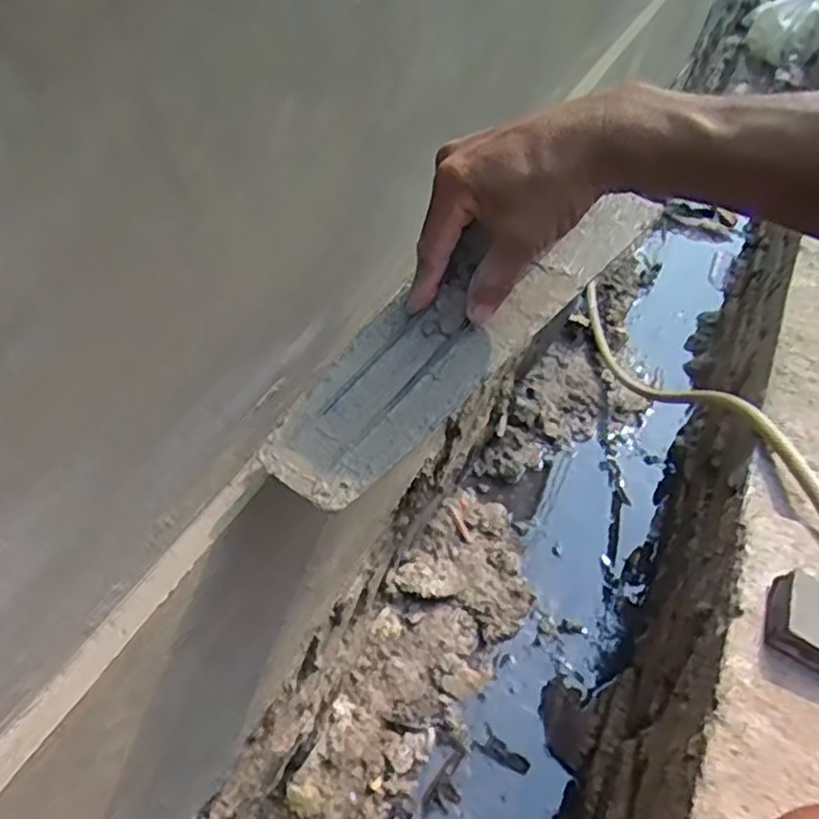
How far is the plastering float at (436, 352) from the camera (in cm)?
42.2
